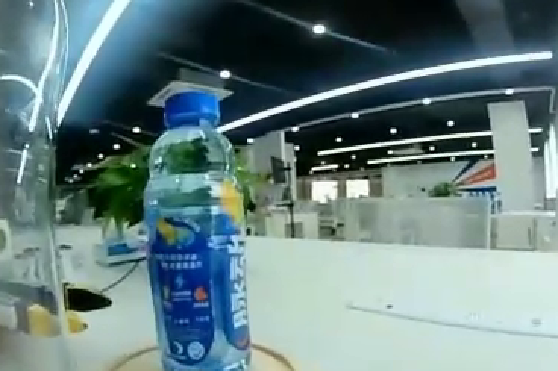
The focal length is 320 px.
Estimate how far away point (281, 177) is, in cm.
450.1
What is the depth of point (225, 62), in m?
3.295
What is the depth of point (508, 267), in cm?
50.5
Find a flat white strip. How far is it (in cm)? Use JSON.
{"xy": [467, 318], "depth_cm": 30.9}
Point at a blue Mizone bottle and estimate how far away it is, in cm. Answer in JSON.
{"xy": [197, 253], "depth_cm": 19.6}
